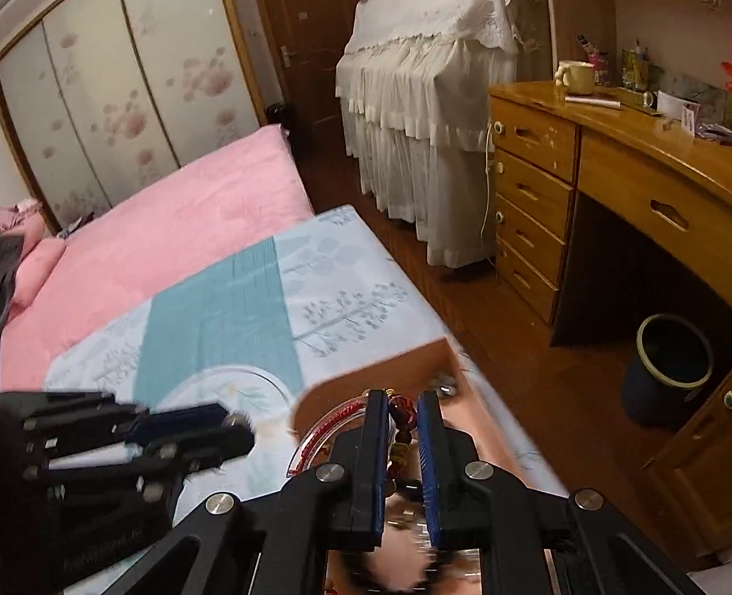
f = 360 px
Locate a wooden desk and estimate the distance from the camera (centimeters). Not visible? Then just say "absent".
(645, 172), 45.6 centimeters
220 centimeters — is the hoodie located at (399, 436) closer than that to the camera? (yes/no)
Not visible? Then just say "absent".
absent
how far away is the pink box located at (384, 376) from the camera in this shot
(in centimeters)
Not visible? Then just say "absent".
approximately 27.1 centimeters
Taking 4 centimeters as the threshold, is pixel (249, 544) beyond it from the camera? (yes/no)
yes
